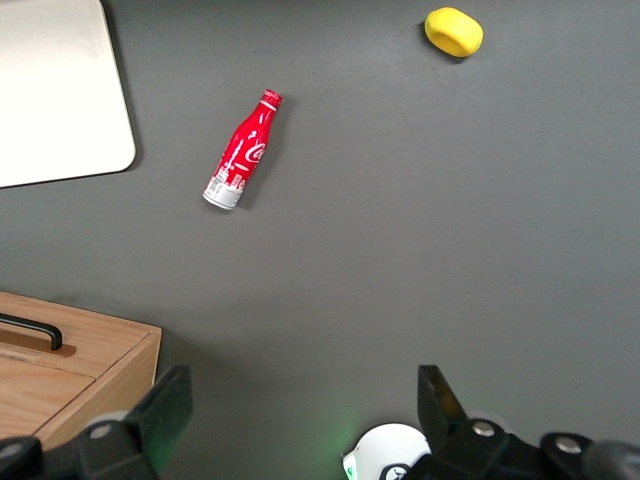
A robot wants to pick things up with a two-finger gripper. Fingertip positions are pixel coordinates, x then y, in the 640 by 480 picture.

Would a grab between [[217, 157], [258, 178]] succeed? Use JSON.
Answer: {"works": true}

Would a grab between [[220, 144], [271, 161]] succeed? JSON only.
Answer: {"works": true}

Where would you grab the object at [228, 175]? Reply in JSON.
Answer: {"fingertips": [[226, 138], [268, 161]]}

